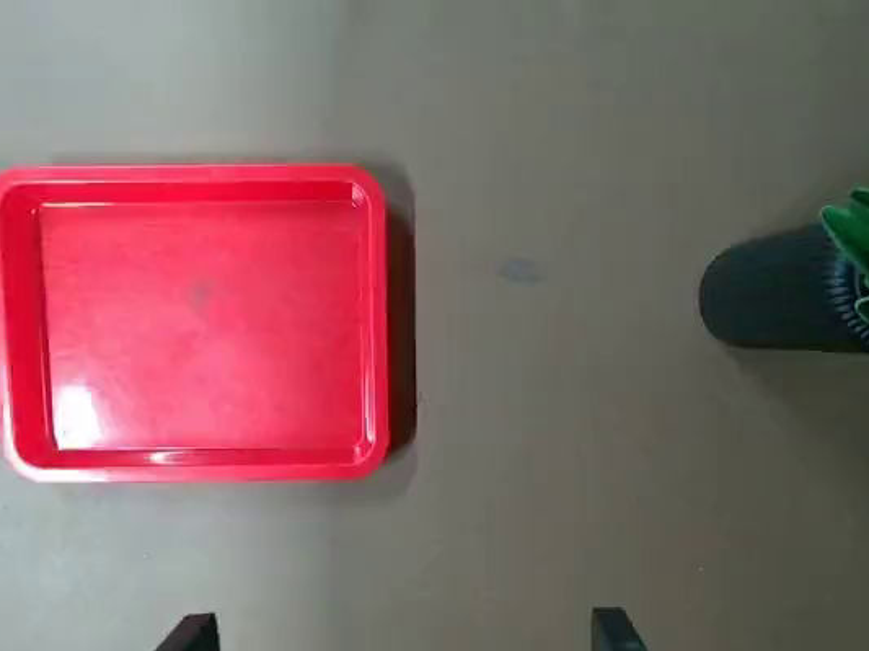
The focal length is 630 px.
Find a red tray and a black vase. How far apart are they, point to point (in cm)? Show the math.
Red tray: at (188, 314), depth: about 55.7 cm
Black vase: at (781, 289), depth: about 43.4 cm
Offset across the image: about 46.0 cm
Depth offset = 55.7 - 43.4 = 12.3 cm
Distance = sqrt(offset across the image^2 + depth offset^2) = sqrt(46.0^2 + 12.3^2) = 47.6 cm
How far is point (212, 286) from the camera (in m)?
0.554
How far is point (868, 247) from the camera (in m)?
0.326
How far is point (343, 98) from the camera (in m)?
0.542
